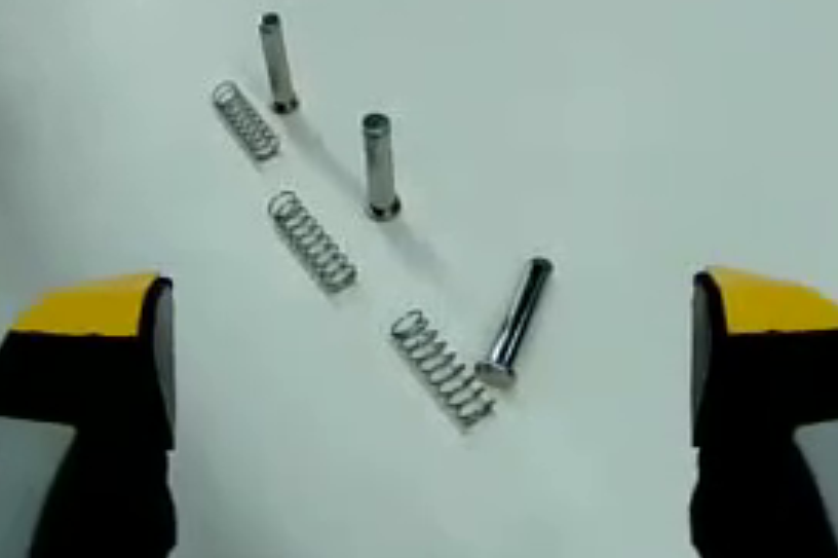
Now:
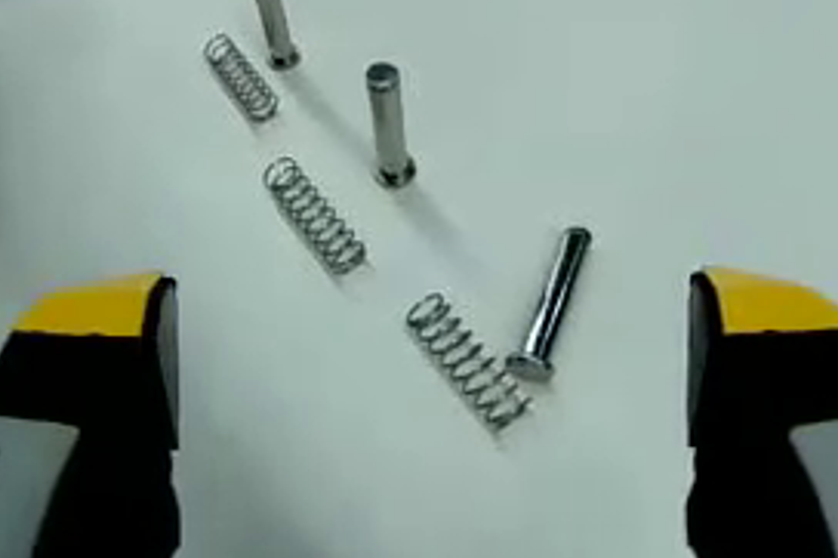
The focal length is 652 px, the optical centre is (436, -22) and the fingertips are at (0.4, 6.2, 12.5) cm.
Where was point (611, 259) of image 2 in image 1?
[566, 286]
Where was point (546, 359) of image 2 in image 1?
[509, 367]
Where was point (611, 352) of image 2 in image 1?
[567, 363]
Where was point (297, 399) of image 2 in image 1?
[294, 399]
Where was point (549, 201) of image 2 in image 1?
[518, 235]
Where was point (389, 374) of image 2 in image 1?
[375, 382]
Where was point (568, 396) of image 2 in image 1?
[528, 399]
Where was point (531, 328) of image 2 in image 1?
[497, 341]
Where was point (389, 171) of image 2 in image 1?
[378, 206]
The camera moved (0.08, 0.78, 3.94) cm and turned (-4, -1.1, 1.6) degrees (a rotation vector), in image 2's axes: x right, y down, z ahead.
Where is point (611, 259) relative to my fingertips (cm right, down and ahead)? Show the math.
Match in image 1: (566, 286)
Lens distortion: too large to triangulate
Estimated depth: about 21.9 cm
Right of the camera: about 6.5 cm
Down from the camera: about 10.4 cm
From the fingertips = (right, down, depth) - fingertips = (6.5, 10.4, 21.9) - (0.4, 6.2, 12.5) = (6.1, 4.2, 9.4) cm
If I closed now, would that point be between the fingertips? no
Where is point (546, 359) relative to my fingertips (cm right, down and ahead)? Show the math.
Match in image 1: (509, 367)
Lens distortion: too large to triangulate
Estimated depth: about 18.3 cm
Right of the camera: about 3.6 cm
Down from the camera: about 12.3 cm
From the fingertips = (right, down, depth) - fingertips = (3.6, 12.3, 18.3) - (0.4, 6.2, 12.5) = (3.2, 6.1, 5.8) cm
If I closed now, would that point be between the fingertips? no
